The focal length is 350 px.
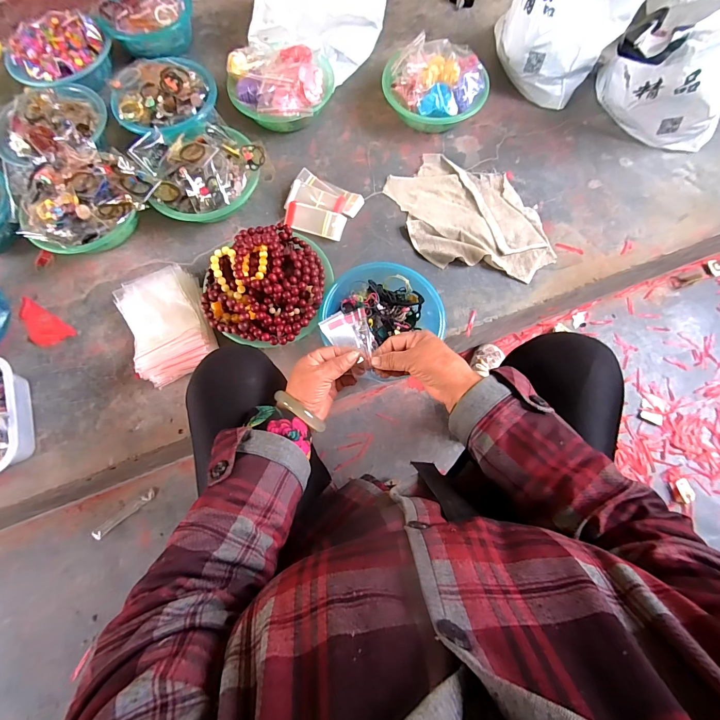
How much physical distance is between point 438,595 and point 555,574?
0.262ft

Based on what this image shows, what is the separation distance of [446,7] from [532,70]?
376 millimetres

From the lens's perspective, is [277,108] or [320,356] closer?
[320,356]

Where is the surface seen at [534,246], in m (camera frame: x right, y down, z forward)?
(0.380, -0.248, 0.773)

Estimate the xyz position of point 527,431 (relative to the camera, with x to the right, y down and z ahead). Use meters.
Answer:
(0.166, 0.071, 0.350)

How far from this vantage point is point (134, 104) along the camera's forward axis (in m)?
0.767

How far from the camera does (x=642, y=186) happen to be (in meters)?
0.840

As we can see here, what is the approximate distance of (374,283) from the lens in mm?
690

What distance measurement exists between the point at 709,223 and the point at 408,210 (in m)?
0.680

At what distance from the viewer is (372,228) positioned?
31.01 inches

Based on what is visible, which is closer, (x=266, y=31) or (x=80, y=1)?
(x=266, y=31)

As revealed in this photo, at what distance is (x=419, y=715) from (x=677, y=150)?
123.3 centimetres

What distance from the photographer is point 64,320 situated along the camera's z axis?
716mm

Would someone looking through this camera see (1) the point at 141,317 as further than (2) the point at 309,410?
Yes

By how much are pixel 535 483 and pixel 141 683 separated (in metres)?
0.324

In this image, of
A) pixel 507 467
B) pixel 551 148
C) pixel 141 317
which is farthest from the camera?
pixel 551 148

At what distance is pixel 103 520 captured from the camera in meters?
0.804

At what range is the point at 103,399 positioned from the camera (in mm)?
680

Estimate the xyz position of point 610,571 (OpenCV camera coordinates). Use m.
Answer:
(0.171, 0.145, 0.242)

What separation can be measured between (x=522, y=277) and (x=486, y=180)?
0.258m

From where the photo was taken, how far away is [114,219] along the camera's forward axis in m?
0.690

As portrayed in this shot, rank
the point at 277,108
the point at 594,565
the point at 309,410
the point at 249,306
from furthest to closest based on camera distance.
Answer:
the point at 277,108 → the point at 249,306 → the point at 309,410 → the point at 594,565

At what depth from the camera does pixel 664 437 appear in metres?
0.844
